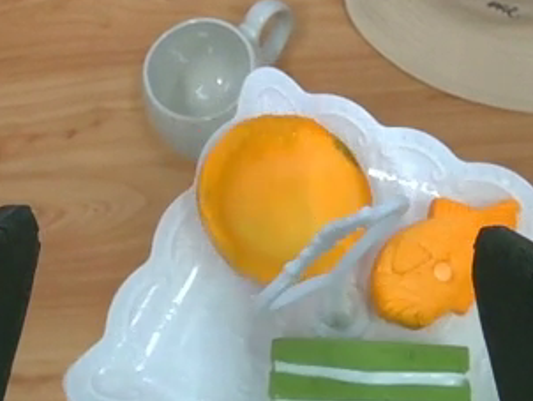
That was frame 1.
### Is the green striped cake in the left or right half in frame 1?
right

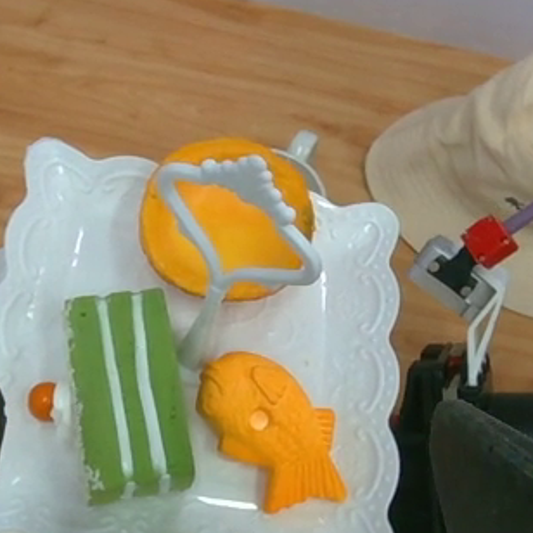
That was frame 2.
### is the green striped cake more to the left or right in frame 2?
left

